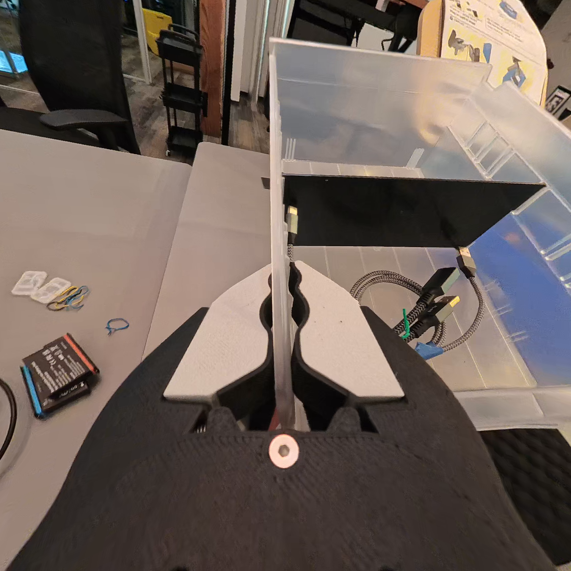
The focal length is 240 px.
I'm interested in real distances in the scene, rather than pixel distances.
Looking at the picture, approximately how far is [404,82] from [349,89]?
53 millimetres

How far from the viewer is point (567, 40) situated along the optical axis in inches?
184.73

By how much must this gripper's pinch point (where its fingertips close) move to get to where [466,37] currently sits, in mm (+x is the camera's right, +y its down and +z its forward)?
(314, -421, 275)

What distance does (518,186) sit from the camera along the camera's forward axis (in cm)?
16.8

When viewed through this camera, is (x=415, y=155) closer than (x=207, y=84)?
Yes

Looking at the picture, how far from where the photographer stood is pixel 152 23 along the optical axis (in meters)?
3.739

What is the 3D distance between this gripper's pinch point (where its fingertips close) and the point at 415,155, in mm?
257

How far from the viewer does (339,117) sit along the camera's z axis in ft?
0.839

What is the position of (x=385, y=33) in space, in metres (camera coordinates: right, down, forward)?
(0.874, -2.197, 2.086)

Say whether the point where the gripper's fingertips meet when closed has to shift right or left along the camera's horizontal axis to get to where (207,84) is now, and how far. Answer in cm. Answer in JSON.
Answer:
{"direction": "left", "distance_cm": 69.5}

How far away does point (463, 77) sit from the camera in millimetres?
230

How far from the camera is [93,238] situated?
0.371 metres

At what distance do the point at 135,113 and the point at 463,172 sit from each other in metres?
3.111

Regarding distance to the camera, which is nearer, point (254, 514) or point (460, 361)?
point (254, 514)

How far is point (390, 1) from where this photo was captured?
1.255 meters

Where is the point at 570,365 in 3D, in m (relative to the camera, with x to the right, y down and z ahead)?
(0.259, 0.073, 0.218)

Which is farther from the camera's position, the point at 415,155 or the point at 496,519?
the point at 415,155

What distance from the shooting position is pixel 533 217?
18.1cm

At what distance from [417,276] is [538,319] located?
4.32 inches

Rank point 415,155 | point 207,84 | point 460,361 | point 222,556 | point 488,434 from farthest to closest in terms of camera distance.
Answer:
1. point 207,84
2. point 415,155
3. point 488,434
4. point 460,361
5. point 222,556

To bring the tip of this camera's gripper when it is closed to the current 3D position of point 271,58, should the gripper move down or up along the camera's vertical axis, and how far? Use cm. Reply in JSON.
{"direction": "up", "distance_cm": 18.4}

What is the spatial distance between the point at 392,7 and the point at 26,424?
2.079 m

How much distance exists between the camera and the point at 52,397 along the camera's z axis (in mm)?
221

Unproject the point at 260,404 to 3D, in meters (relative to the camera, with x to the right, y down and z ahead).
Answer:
(-0.008, 0.038, 0.076)

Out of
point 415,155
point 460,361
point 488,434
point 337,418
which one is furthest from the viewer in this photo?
point 415,155

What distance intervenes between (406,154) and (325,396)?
0.319 m

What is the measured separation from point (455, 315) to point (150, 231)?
0.455 m
